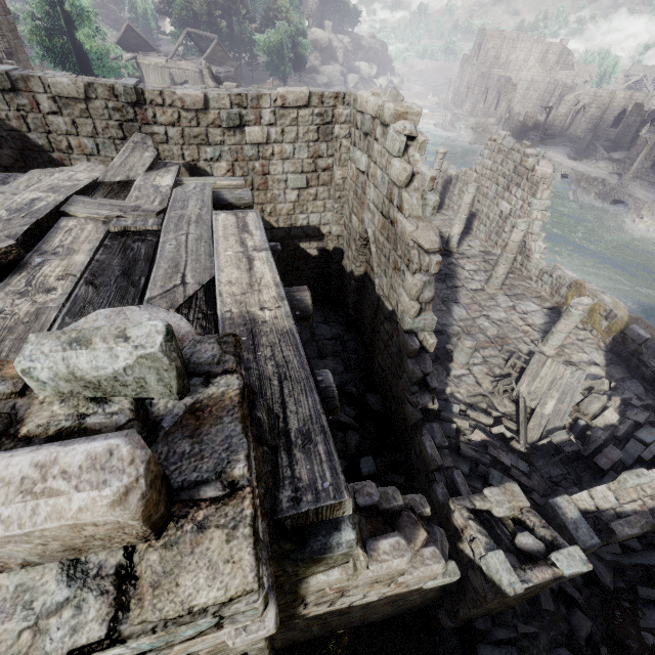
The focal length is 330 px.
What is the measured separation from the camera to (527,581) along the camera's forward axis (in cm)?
438

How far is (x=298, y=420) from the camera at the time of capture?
2193 mm

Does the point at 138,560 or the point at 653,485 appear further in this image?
the point at 653,485

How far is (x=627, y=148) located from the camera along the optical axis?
42.5 meters

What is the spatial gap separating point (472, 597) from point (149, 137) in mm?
10938

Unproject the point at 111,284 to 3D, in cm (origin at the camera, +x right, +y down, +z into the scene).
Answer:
(-229, -46, 346)

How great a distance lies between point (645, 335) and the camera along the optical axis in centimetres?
1123

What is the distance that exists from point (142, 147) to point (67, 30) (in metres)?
40.2

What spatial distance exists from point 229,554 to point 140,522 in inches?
12.5

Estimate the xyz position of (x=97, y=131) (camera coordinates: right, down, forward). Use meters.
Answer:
(-5.65, -4.82, 8.05)

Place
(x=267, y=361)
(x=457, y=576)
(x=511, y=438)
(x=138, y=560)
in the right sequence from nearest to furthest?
1. (x=138, y=560)
2. (x=267, y=361)
3. (x=457, y=576)
4. (x=511, y=438)

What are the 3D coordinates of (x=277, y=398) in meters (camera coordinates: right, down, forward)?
(-0.35, 0.50, 2.32)

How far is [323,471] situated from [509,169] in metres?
18.9

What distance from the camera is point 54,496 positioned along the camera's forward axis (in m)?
0.90

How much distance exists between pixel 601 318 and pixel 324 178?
38.5 ft

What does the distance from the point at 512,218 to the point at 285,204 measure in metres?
12.1

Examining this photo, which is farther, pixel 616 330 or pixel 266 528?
pixel 616 330

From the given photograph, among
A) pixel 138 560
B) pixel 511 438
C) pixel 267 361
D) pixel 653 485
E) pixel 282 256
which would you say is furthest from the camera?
pixel 282 256

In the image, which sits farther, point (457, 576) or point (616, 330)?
point (616, 330)

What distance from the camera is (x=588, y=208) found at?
3353 centimetres

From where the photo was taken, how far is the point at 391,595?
4312 millimetres

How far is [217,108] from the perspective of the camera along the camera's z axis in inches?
326

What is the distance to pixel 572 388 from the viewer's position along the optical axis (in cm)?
971
